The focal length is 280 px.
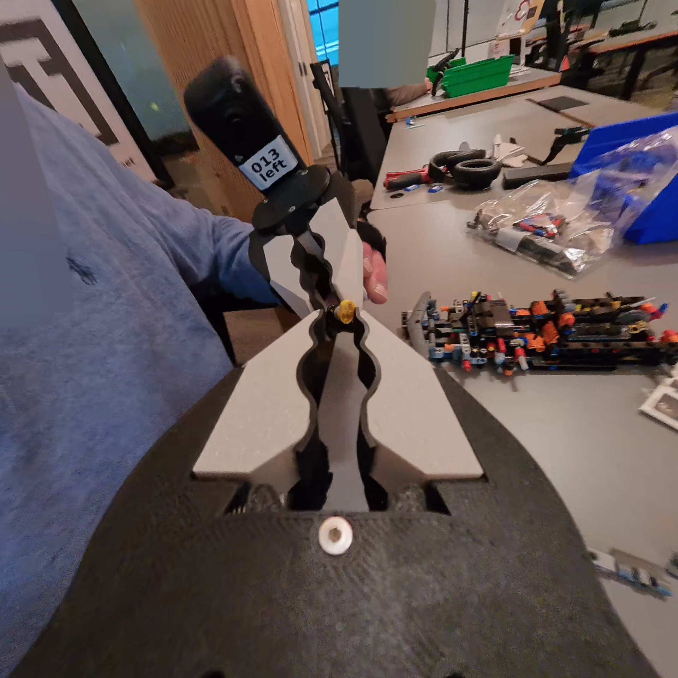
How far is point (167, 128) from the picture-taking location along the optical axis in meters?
2.504

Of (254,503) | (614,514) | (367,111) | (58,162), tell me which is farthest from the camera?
(367,111)

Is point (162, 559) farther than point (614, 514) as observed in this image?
No

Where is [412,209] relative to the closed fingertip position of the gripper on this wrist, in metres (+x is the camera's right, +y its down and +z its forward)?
(0.163, -0.274, 0.482)

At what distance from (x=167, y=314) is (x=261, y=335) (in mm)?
1397

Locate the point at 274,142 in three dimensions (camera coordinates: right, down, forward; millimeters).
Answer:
(-47, -144, 208)

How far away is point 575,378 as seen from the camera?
0.895ft

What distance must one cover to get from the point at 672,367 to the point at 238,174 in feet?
2.296

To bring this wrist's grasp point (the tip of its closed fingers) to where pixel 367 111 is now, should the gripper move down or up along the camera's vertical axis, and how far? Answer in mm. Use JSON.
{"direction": "up", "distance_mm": 799}

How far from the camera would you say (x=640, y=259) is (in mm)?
370

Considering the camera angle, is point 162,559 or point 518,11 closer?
point 162,559

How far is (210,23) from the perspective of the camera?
1.417 ft

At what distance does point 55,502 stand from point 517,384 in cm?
37.2

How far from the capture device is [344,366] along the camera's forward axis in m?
0.345

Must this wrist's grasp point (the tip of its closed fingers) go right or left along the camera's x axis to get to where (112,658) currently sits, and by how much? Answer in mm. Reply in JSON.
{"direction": "left", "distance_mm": 30}

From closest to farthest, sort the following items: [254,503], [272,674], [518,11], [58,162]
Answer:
1. [272,674]
2. [254,503]
3. [58,162]
4. [518,11]

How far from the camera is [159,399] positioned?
24.8 cm

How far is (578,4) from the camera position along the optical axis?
3.809 meters

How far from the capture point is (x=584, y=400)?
0.257 m

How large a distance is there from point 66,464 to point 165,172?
59.2cm

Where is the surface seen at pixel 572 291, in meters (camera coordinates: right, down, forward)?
(0.292, -0.060, 0.355)

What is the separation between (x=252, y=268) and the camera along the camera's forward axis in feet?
1.252

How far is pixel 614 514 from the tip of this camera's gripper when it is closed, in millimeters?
238

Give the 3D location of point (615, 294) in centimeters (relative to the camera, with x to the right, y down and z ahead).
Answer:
(32.7, -5.3, 33.7)

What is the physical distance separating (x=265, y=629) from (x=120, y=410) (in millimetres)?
242

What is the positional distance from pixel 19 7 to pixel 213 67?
504 millimetres
